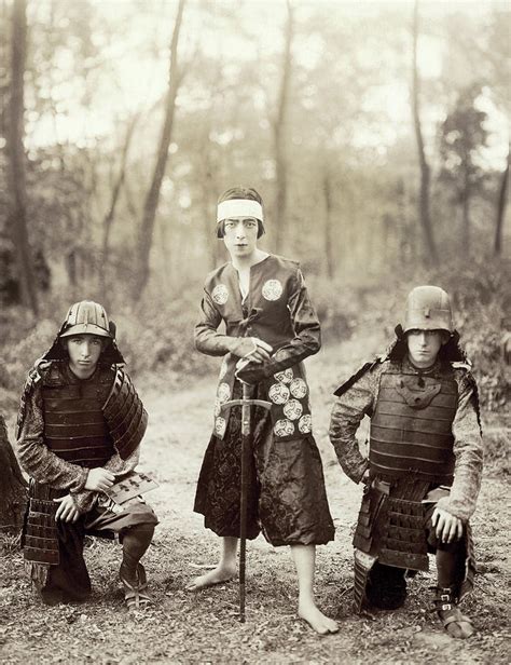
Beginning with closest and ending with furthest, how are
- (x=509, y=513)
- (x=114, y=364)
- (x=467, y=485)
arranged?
(x=467, y=485) → (x=114, y=364) → (x=509, y=513)

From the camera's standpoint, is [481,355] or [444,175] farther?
[444,175]

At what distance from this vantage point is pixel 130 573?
4070 millimetres

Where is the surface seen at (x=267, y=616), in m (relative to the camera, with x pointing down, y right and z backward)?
(1.48, 0.06, -3.89)

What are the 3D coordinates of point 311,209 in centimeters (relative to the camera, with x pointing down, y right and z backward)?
(-619, 281, -3766)

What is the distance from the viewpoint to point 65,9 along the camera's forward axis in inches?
806

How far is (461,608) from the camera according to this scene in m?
3.95

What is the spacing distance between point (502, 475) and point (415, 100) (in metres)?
16.9

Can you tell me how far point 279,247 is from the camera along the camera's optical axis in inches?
837

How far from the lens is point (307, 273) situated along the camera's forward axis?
2727 cm

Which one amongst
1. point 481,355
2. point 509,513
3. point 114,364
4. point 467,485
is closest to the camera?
point 467,485

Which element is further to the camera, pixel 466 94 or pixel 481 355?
pixel 466 94

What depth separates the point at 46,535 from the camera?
4.00 metres

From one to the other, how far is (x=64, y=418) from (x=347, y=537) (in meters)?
2.32

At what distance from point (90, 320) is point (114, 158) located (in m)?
27.7

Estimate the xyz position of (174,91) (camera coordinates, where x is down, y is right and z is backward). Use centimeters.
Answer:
(-529, -179, -1636)

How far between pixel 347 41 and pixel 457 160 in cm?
556

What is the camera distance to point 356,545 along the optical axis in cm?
396

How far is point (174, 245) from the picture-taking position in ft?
169

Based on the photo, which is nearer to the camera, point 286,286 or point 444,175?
point 286,286

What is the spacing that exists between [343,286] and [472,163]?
687 cm

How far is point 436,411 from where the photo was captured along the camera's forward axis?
3.83 metres

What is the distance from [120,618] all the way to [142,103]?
79.0 ft
